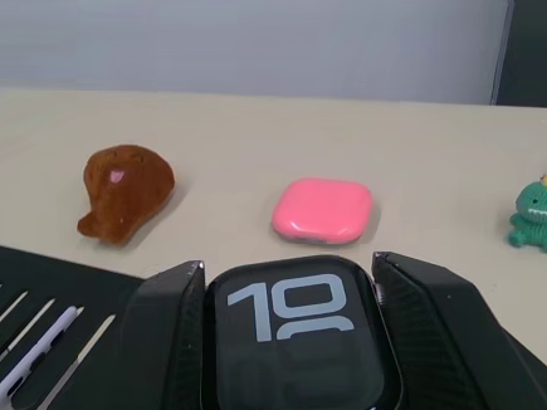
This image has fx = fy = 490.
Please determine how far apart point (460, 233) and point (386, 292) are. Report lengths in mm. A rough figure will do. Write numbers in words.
three hundred twenty-one millimetres
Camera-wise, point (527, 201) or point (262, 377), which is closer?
point (262, 377)
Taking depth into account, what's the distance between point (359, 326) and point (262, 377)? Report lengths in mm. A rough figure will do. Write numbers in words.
nineteen millimetres
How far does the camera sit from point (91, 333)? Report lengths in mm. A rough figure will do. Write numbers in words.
one hundred eleven millimetres
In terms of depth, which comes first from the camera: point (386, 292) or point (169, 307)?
point (169, 307)
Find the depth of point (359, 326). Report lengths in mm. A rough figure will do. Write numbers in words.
eighty-six millimetres
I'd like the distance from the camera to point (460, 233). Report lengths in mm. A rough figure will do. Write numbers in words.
three hundred ninety-five millimetres
